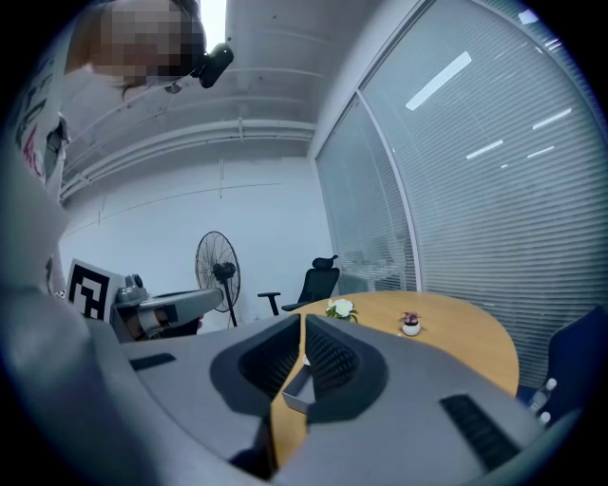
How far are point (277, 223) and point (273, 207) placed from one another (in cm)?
23.8

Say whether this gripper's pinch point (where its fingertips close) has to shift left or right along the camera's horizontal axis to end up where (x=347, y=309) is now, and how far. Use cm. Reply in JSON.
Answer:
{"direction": "right", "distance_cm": 15.1}

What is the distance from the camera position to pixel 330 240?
184.9cm

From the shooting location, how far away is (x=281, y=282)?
1792mm

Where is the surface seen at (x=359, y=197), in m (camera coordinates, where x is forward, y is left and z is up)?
(1.212, -0.465, 0.405)

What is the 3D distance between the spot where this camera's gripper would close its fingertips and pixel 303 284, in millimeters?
1802

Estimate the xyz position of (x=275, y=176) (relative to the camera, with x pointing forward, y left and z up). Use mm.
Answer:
(1968, 478, 986)

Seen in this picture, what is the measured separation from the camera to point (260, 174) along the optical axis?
6.315 feet

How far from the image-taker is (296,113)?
1.98m

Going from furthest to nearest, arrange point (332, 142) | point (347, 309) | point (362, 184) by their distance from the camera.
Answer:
point (332, 142) → point (362, 184) → point (347, 309)

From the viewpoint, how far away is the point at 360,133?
101.7 centimetres

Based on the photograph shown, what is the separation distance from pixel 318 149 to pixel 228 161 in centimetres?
134.4

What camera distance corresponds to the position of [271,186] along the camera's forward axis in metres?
1.93

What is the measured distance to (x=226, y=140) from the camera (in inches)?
60.25

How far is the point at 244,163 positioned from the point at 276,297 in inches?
77.77

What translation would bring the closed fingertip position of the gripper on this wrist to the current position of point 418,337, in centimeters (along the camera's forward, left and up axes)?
(26.6, -39.5, -27.8)

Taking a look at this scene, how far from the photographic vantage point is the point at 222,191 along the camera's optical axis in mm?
1757

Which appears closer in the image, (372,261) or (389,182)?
(389,182)

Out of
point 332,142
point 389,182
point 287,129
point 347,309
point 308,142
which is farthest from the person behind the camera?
point 308,142

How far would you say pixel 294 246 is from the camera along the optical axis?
73.93 inches

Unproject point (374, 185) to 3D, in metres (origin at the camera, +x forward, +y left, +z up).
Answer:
(1.022, -0.526, 0.452)

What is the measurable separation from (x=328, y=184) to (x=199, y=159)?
199.1cm

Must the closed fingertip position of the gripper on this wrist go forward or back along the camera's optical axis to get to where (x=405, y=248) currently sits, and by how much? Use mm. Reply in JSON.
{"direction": "forward", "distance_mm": 741}

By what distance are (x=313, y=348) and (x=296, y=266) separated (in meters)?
1.79

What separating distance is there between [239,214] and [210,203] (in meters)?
0.46

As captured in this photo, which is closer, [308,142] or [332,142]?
[332,142]

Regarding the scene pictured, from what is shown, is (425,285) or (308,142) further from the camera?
(308,142)
